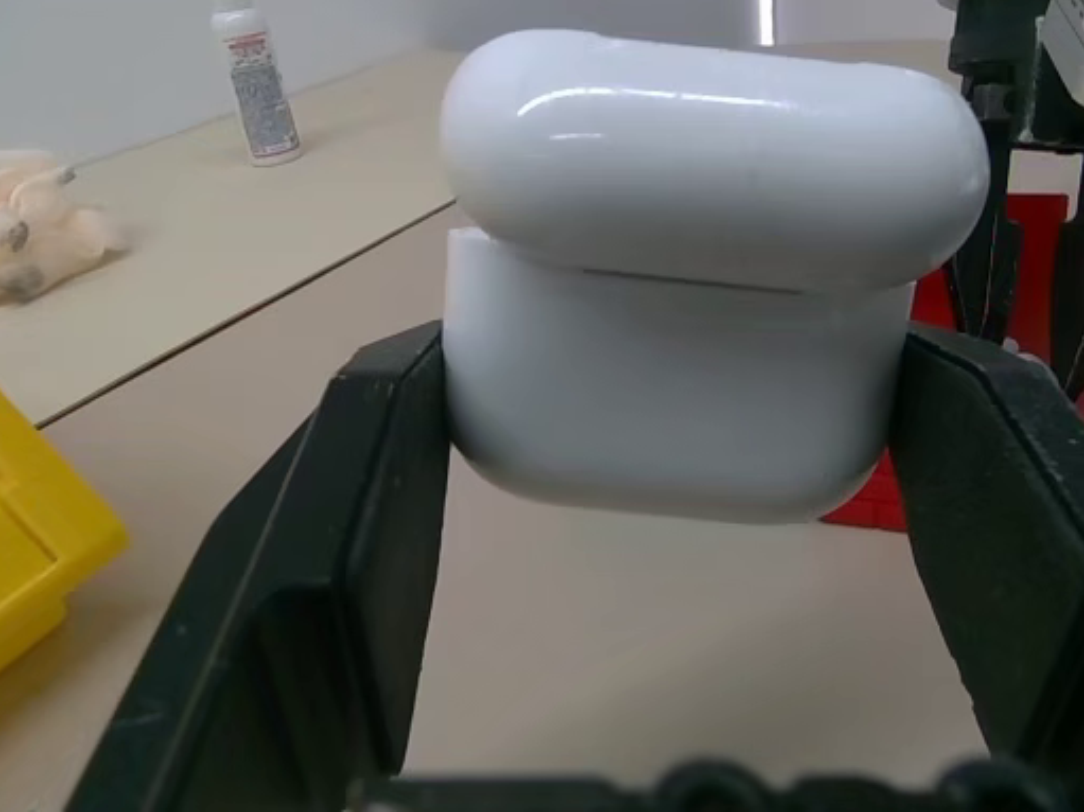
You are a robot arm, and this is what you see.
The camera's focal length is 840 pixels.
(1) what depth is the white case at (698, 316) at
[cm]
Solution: Looking through the camera, the white case at (698, 316) is about 8.4 cm away.
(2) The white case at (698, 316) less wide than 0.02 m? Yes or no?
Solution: no
